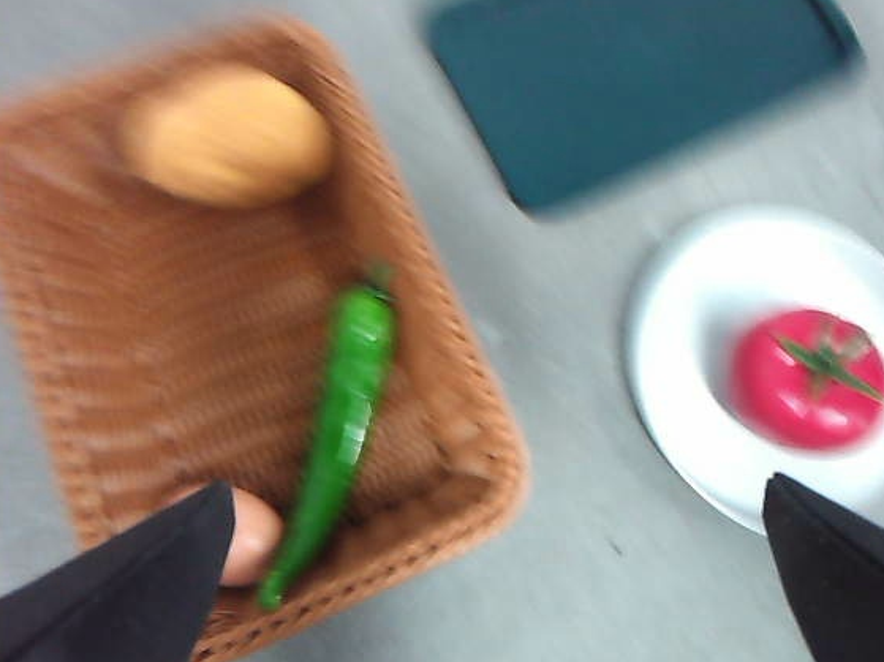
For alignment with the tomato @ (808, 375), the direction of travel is right.
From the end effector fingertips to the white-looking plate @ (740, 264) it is 35.9 cm.
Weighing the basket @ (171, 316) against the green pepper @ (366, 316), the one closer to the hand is the green pepper.
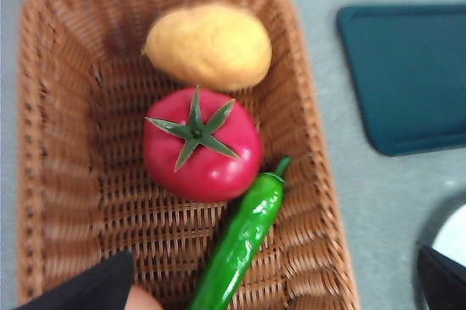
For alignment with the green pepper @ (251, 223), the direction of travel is left.
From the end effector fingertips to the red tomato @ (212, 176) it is 13.3 cm.
